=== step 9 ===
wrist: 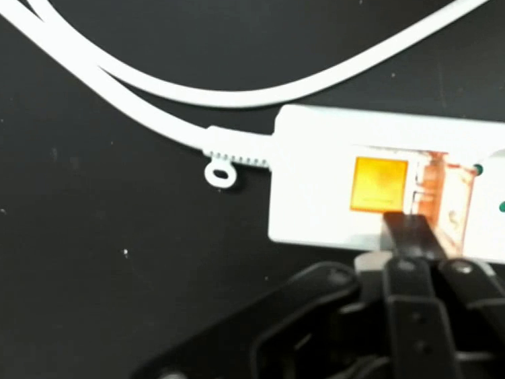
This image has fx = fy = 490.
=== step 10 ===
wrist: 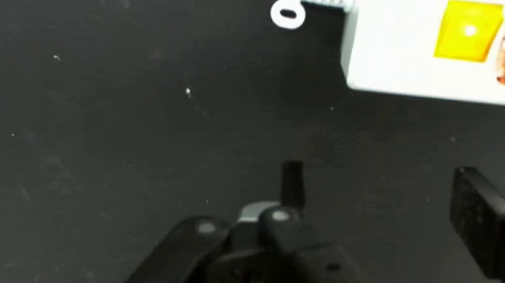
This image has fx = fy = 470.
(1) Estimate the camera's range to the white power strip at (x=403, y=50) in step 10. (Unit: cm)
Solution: approximately 16.5 cm
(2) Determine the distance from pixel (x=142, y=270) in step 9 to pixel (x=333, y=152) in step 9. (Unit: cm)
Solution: approximately 11.6 cm
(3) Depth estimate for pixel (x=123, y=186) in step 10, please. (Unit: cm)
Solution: approximately 25.5 cm
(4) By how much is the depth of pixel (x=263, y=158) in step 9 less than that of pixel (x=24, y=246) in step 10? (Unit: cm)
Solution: 8.8 cm
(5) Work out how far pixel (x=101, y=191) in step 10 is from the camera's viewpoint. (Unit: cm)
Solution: approximately 25.8 cm
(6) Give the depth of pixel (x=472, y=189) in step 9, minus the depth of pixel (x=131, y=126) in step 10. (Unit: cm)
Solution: -6.8 cm
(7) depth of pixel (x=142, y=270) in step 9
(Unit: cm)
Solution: approximately 24.1 cm
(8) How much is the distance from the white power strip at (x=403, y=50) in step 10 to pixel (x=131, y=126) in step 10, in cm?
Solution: approximately 13.4 cm
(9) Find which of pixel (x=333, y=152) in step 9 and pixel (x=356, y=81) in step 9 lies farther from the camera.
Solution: pixel (x=356, y=81) in step 9
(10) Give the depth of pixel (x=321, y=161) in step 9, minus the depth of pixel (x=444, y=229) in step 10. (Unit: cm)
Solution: -7.4 cm
